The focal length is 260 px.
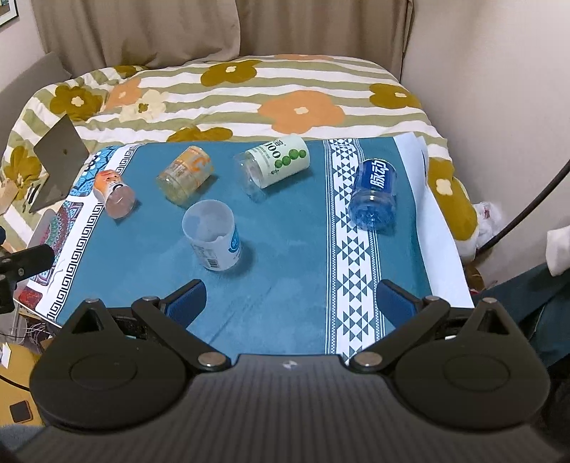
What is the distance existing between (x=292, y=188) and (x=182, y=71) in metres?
1.094

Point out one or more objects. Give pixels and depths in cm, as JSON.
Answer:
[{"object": "teal cloth", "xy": [285, 249], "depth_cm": 35.1}, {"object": "blue label", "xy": [234, 241], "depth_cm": 30.1}]

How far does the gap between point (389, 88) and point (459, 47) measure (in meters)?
0.371

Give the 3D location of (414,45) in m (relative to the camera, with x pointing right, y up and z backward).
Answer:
(0.641, 0.883, -1.023)

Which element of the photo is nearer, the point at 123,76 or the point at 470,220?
the point at 470,220

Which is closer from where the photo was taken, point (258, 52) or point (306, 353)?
point (306, 353)

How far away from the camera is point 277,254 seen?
1.139ft

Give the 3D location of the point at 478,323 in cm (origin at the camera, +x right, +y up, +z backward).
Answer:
(5.9, -3.3, -6.2)

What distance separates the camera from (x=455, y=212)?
529 mm

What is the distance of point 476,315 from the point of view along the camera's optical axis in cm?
6.7

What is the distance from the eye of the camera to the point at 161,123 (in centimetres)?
88.6

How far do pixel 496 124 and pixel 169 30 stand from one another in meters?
1.603

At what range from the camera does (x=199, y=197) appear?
1.328ft

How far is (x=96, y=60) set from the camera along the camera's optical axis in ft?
3.646

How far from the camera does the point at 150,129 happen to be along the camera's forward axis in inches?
34.02

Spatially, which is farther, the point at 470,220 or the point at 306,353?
the point at 470,220

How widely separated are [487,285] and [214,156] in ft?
2.955

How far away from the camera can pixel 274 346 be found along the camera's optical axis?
27.5cm
